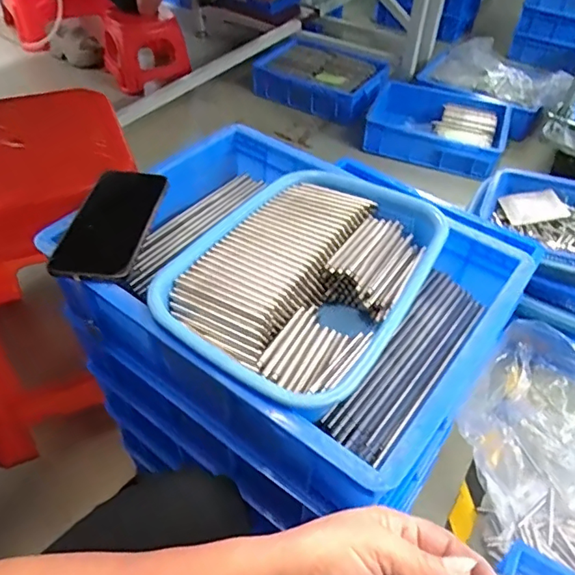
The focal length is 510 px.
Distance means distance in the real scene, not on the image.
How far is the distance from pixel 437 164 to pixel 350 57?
612 millimetres

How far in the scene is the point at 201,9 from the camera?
2.127m

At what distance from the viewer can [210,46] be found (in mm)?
2342

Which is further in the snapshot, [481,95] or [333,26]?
[333,26]

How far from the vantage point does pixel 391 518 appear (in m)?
0.321

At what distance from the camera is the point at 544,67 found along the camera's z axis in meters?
2.101

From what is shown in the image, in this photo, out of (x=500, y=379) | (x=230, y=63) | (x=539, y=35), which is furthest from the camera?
(x=539, y=35)

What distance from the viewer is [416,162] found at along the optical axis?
1.522 m

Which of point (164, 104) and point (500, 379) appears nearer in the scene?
point (500, 379)

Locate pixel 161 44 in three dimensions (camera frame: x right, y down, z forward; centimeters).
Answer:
(-45.2, -87.3, 183.8)

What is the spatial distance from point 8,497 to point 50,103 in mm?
638

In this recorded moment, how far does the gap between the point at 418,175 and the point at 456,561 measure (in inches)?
54.82

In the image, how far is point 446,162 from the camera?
150.8 centimetres

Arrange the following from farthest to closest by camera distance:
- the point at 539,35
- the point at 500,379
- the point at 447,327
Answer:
the point at 539,35, the point at 500,379, the point at 447,327

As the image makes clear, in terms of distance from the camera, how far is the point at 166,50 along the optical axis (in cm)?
188.0

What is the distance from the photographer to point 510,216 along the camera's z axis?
999 mm

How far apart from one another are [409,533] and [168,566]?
0.484 ft

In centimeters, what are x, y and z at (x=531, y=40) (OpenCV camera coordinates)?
(96.2, -97.7, 201.9)

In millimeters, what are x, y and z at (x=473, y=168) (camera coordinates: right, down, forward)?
(544, -350, 1499)

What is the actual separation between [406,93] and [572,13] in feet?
2.773

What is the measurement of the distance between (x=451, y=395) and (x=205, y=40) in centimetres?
228.8

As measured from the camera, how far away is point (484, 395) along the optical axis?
89.2cm

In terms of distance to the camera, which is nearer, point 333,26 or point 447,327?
point 447,327
